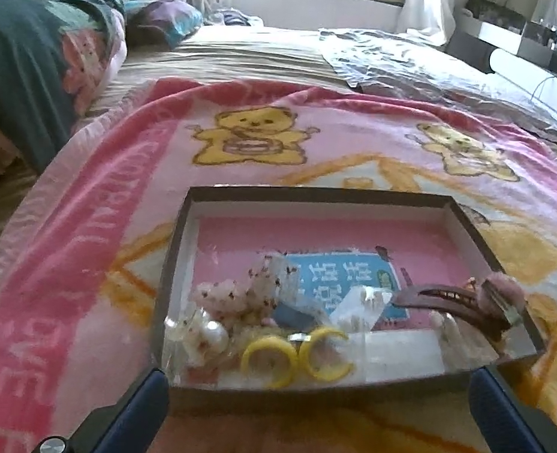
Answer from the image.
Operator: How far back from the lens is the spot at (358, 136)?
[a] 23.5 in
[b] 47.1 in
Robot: a
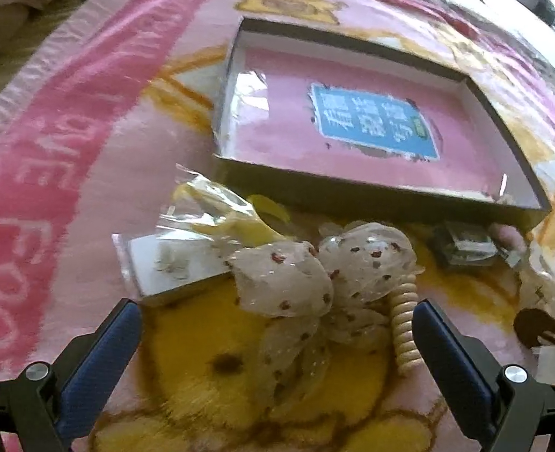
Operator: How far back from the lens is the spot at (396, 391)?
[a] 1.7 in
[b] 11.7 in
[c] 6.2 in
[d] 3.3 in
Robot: c
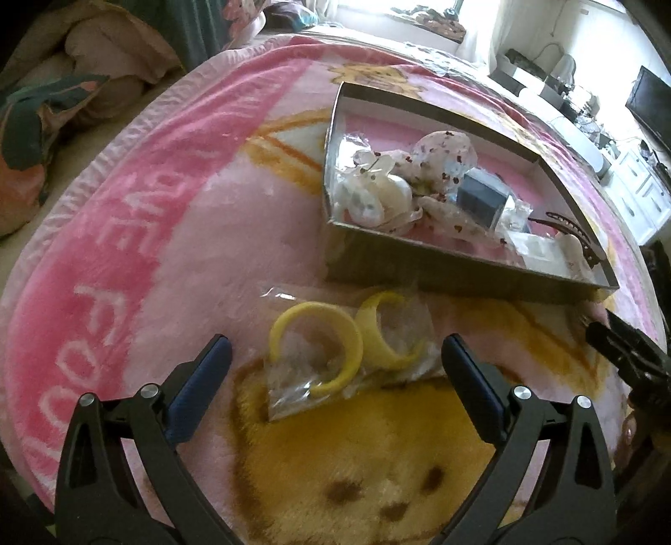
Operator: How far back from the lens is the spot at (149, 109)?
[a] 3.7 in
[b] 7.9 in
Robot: b
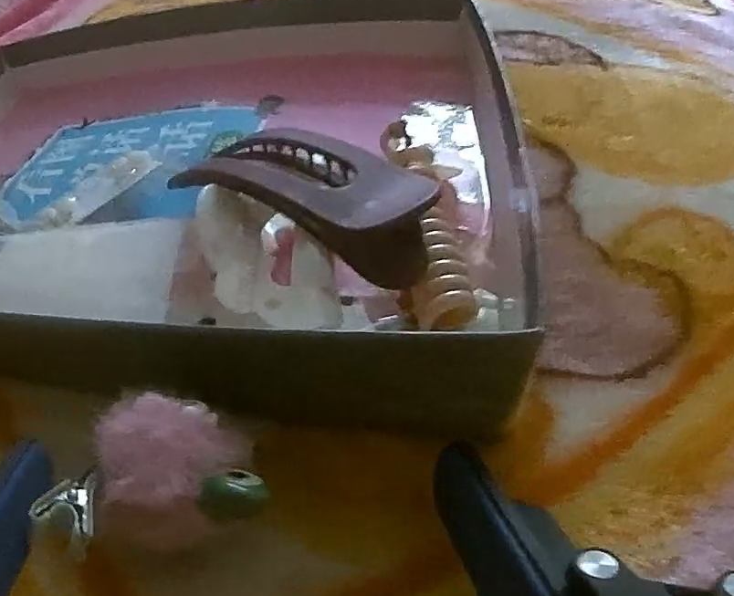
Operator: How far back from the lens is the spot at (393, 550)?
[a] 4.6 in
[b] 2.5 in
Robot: a
